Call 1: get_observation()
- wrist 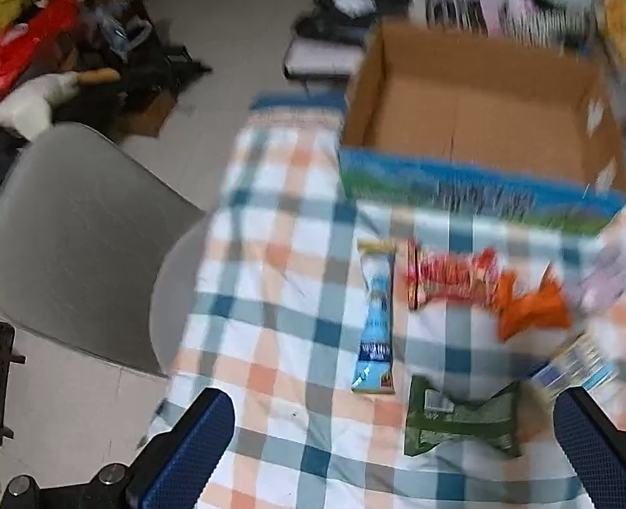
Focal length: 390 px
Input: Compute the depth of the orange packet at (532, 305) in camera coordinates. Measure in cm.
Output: 36.0 cm
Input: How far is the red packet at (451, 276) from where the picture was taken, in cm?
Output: 40.8 cm
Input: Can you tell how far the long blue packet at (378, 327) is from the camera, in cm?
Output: 39.8 cm
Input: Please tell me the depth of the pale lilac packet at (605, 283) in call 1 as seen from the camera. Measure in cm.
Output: 37.0 cm
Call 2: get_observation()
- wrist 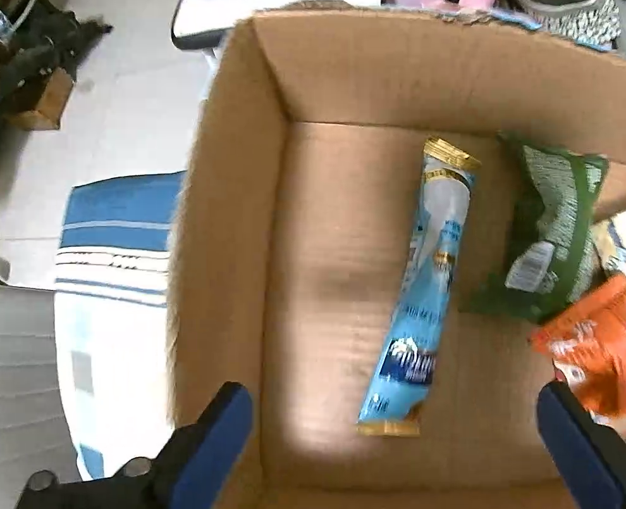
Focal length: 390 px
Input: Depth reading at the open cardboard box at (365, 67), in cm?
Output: 18.4 cm
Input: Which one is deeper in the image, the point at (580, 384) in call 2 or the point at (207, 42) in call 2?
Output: The point at (207, 42) in call 2
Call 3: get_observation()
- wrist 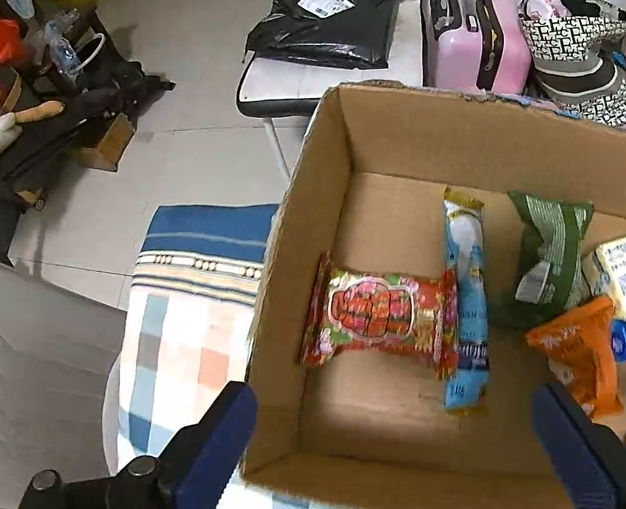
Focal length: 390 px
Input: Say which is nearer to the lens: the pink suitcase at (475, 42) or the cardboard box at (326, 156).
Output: The cardboard box
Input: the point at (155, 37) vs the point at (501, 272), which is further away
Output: The point at (155, 37)
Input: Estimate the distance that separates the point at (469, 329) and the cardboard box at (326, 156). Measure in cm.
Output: 15.6 cm
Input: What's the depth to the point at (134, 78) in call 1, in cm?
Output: 147.6 cm
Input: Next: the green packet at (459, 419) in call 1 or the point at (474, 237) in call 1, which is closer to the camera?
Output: The green packet at (459, 419) in call 1
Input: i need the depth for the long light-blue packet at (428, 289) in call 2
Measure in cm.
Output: 19.7 cm
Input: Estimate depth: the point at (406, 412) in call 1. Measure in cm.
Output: 35.9 cm
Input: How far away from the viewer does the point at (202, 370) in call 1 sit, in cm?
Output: 42.6 cm
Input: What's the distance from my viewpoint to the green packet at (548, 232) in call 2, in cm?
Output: 17.3 cm
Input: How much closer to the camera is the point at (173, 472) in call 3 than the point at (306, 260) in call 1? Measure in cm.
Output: 38.3 cm
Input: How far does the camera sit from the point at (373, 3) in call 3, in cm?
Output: 79.3 cm
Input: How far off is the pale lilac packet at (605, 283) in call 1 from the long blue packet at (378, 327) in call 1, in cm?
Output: 28.7 cm
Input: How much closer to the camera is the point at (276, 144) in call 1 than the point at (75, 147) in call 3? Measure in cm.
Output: 83.9 cm
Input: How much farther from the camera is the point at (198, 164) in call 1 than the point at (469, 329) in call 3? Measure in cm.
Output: 128.7 cm
